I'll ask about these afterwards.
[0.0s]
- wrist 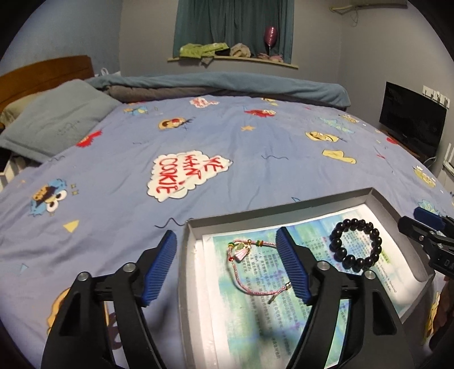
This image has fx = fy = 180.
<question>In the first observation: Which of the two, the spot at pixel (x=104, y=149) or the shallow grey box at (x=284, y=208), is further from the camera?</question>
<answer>The spot at pixel (x=104, y=149).</answer>
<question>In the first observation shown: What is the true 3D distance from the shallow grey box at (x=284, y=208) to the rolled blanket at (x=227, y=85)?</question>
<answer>95.1 centimetres.</answer>
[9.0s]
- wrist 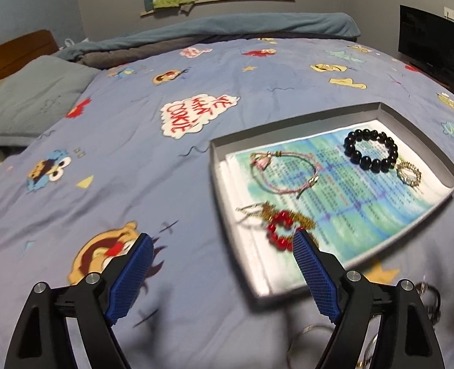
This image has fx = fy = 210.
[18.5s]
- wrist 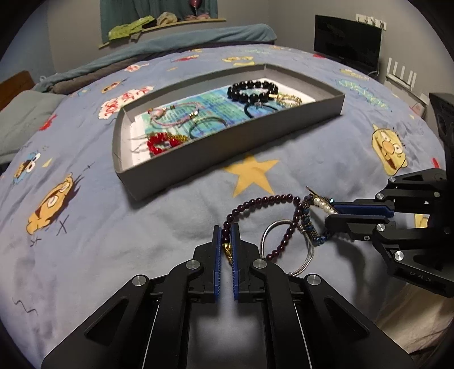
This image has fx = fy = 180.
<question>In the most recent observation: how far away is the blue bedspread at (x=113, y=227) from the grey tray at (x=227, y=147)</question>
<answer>12.0 centimetres.</answer>
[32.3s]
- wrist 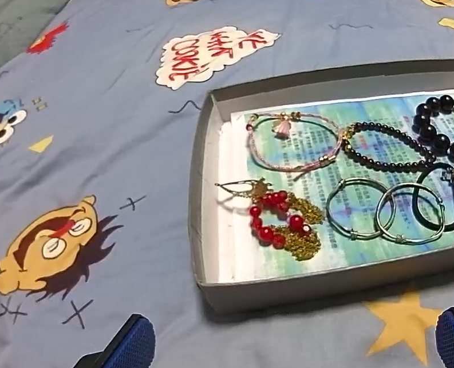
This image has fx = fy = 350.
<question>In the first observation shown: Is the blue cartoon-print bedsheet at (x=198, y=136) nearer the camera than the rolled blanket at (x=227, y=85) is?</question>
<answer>Yes.</answer>
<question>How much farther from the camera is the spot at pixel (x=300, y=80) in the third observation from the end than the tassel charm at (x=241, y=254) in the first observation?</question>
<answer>23.9 centimetres.</answer>
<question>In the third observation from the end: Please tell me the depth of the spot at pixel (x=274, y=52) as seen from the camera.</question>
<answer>64.0 centimetres.</answer>
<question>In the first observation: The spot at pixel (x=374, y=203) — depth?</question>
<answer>21.0 centimetres.</answer>
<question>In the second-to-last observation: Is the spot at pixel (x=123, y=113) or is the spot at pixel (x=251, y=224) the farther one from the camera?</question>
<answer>The spot at pixel (x=123, y=113).</answer>
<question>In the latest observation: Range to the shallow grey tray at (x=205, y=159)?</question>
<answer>26.2 centimetres.</answer>
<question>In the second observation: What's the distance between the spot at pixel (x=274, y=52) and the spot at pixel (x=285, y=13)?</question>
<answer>58.7 centimetres.</answer>
